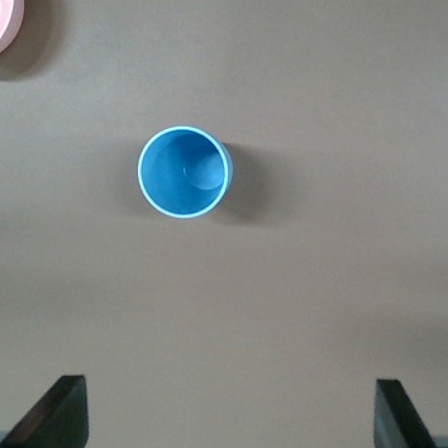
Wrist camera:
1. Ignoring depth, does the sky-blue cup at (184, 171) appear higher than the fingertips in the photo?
yes
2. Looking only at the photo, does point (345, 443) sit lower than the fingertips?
yes
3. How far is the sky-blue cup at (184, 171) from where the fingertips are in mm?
around 379 millimeters
